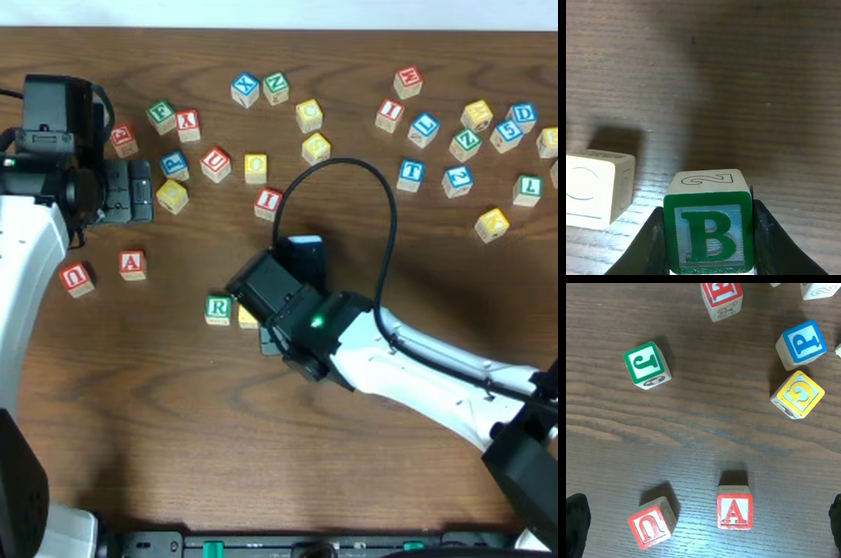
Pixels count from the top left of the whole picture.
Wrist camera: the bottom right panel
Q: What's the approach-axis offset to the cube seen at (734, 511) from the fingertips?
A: About 8.2 cm.
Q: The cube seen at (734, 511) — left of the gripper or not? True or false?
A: False.
